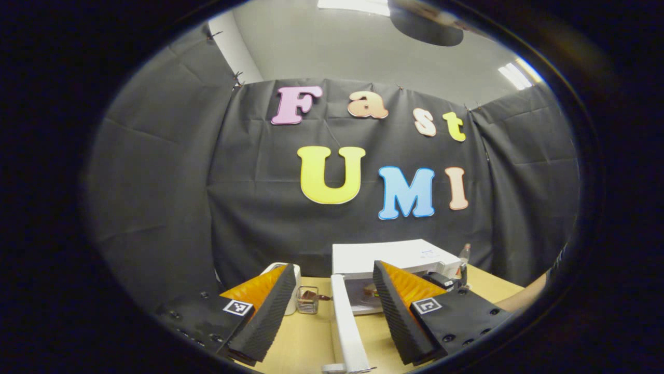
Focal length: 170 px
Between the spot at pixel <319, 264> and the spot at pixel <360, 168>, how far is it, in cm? Approx. 60.0 cm.
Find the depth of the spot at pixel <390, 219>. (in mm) Approx. 835 mm.
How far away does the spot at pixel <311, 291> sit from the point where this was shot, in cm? Approx. 51.9 cm.
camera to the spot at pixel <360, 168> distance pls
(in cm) Approx. 84.9 cm.
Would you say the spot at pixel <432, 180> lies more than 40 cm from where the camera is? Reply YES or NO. YES.
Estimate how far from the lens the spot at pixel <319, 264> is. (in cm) Approx. 77.4 cm.
